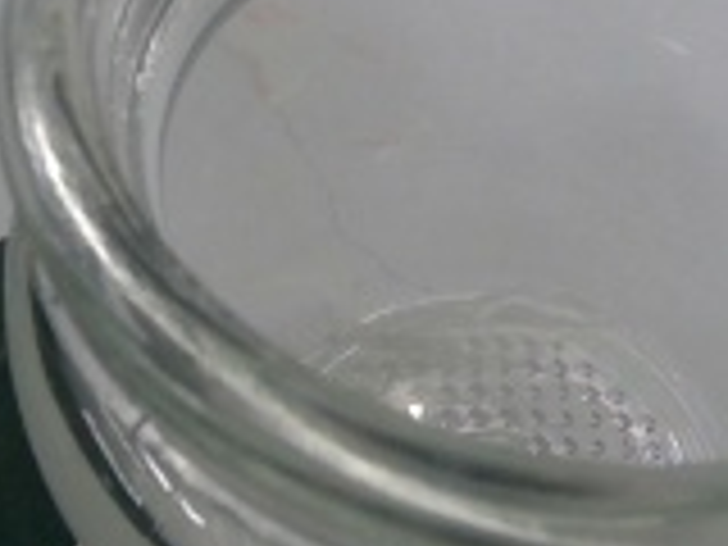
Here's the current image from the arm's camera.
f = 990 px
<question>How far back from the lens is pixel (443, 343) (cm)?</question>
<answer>Roughly 16.8cm</answer>
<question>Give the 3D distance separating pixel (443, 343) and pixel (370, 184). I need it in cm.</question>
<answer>Roughly 6.1cm</answer>
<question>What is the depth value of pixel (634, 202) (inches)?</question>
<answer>Roughly 8.4in</answer>
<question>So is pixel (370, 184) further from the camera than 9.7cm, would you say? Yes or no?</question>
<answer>Yes</answer>
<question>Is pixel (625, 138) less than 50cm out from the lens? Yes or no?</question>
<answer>Yes</answer>
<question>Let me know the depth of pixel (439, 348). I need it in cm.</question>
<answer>Roughly 16.7cm</answer>
